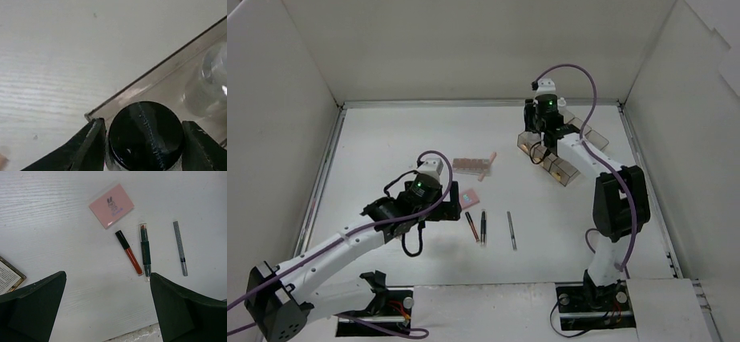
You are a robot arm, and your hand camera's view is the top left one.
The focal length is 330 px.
> Measure how far the point at column 94, row 74 and the small jar at column 145, row 145 are from each other. Tell me briefly.
About 0.192 m, straight-line.
> Which one is more in the foreground, the point at column 48, row 8 or the small jar at column 145, row 145? Tell me briefly.
The small jar at column 145, row 145 sits closer.
> What is the distance between the camera and the point at column 166, row 42? Tell me briefly.
Around 0.319 m.
> Find the depth of the point at column 79, row 40. Tell me briefly.
That's 0.325 m.
